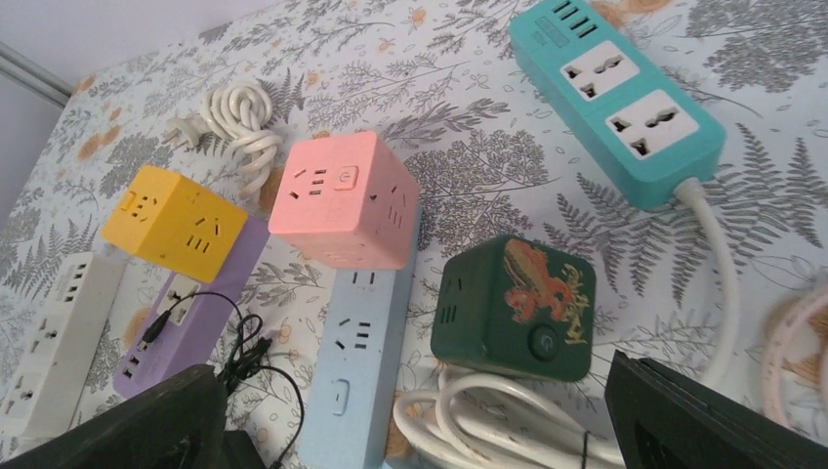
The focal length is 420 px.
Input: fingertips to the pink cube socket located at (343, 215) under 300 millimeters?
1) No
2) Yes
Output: 2
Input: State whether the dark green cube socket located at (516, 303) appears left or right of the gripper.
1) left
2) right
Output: 2
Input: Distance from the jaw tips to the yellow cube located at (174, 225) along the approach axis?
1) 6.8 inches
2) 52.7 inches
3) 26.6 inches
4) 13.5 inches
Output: 1
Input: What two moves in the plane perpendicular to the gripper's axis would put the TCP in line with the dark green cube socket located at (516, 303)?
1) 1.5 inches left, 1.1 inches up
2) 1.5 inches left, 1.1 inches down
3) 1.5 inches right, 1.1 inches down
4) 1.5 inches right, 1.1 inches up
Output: 3
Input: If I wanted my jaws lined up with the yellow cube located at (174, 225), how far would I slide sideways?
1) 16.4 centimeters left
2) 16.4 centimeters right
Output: 1
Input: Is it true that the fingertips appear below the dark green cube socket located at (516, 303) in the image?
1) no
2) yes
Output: 2
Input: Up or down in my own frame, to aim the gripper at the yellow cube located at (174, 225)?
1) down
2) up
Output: 1
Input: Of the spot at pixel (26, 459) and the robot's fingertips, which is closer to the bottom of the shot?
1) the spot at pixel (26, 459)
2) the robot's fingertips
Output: 1
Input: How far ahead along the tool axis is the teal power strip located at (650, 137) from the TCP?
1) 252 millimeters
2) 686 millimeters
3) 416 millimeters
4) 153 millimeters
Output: 4
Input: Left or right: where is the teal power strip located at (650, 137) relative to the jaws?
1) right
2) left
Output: 1
